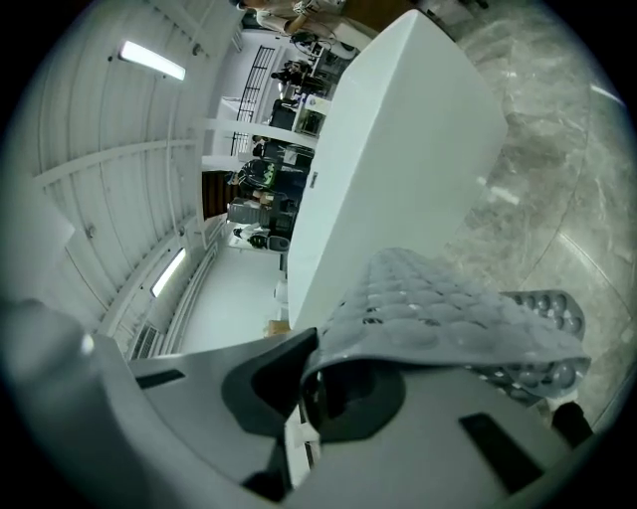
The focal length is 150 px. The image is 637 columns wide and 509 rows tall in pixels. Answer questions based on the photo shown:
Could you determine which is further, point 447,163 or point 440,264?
point 440,264

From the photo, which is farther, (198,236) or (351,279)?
(198,236)

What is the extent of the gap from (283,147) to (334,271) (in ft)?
9.822

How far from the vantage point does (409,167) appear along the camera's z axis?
33.2cm

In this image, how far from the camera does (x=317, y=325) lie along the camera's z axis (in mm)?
789

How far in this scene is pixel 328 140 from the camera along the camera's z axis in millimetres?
608

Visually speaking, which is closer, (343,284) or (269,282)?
(343,284)

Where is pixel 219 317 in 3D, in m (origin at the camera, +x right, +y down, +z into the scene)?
(-2.207, 1.384, 2.795)

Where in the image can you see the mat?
[438,308]

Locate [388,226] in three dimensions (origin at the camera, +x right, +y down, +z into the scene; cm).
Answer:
(21.5, -8.9, 44.5)

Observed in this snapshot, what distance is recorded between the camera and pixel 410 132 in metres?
0.274

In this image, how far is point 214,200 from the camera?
338.0 cm

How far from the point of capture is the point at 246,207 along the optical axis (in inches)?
128.05

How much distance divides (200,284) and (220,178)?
273.1 cm

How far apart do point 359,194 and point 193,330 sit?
3.752 meters

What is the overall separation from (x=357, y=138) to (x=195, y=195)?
3899mm

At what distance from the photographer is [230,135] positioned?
5546 millimetres

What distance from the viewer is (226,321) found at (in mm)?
2796
